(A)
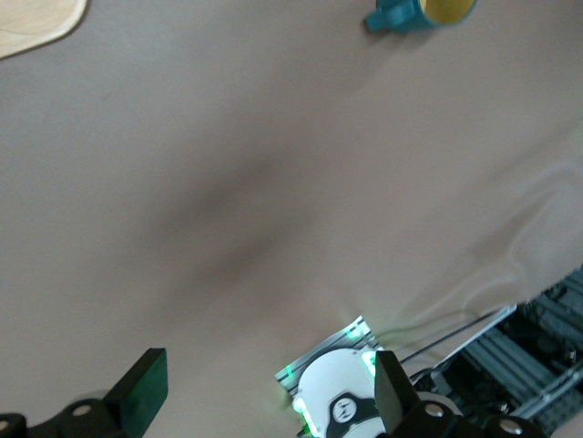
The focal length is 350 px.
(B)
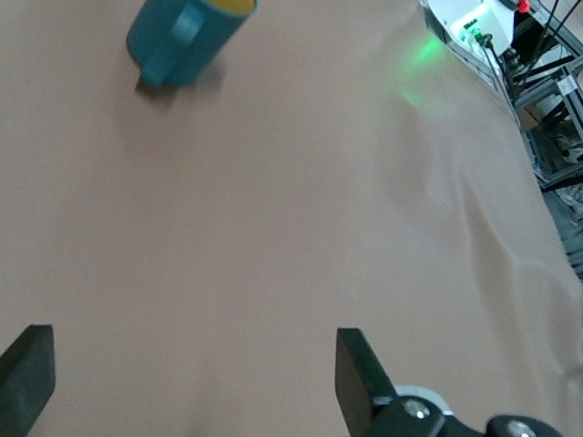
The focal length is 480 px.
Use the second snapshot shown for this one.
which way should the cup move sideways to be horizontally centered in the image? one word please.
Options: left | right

right

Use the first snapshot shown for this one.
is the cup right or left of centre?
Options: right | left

right

